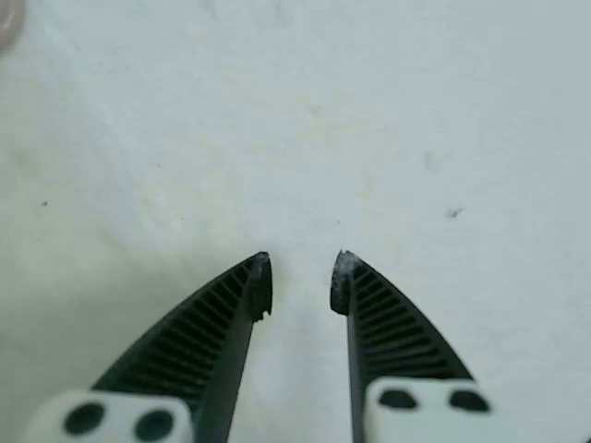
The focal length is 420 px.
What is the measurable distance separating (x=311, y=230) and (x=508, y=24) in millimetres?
135

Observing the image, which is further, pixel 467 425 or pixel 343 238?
pixel 343 238

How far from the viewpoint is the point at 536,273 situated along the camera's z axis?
0.614ft

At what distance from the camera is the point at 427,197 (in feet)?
0.574

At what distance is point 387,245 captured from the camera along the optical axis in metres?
0.168

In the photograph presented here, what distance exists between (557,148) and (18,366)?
9.07 inches

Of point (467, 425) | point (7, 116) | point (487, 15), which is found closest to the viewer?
point (467, 425)

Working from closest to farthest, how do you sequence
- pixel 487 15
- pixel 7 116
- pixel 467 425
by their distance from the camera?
1. pixel 467 425
2. pixel 7 116
3. pixel 487 15

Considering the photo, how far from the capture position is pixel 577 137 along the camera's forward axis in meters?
0.197

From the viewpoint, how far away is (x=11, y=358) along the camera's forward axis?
0.130 metres

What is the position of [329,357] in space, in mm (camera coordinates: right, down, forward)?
(9, 51, 157)

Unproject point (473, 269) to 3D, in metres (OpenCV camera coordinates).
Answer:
(0.071, 0.021, 0.178)

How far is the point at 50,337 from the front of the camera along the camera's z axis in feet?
0.438

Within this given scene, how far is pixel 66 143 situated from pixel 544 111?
0.655 ft

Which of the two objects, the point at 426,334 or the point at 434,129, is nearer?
the point at 426,334

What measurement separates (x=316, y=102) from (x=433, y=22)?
0.221 feet

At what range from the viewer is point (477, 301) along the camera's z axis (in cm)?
17.8

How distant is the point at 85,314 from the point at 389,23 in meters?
0.162

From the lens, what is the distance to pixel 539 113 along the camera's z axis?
193 mm

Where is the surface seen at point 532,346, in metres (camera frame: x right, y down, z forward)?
(0.100, 0.055, 0.184)

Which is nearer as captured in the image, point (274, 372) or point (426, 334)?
point (426, 334)

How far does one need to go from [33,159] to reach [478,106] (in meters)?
0.175

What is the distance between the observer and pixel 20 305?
132 mm
